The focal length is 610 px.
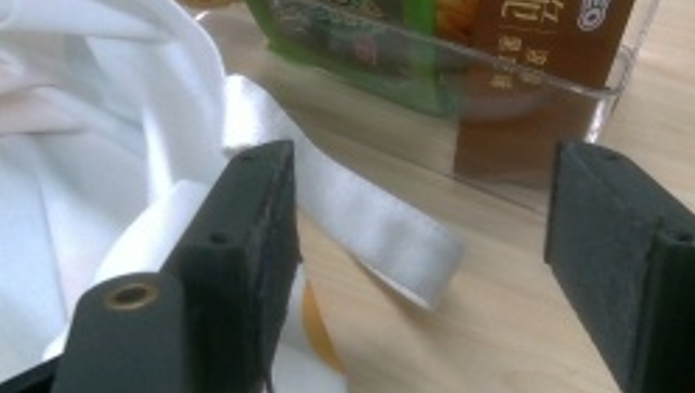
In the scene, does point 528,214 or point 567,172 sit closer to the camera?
point 567,172

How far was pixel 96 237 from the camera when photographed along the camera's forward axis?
266mm

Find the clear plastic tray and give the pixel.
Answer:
[561, 110]

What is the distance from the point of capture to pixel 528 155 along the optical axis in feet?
0.90

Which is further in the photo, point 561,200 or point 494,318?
point 494,318

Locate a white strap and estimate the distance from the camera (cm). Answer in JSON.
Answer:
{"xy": [374, 217], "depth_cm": 18.9}

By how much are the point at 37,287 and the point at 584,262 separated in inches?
9.16

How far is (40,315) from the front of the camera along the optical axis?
0.25 metres

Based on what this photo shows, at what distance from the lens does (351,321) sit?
9.77 inches

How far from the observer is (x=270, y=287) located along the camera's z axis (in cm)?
8.3

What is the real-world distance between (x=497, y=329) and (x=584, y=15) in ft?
0.41

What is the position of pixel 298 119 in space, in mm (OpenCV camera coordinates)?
(-26, -42, 327)

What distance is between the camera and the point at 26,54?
28.2 cm

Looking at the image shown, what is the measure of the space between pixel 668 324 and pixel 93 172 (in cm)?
27.4

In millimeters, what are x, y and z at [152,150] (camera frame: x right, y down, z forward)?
(-68, -16, 216)

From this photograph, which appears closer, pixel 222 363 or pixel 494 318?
pixel 222 363

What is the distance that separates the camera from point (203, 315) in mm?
74

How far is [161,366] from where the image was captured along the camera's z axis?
0.190 ft

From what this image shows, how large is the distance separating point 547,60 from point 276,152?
6.34 inches
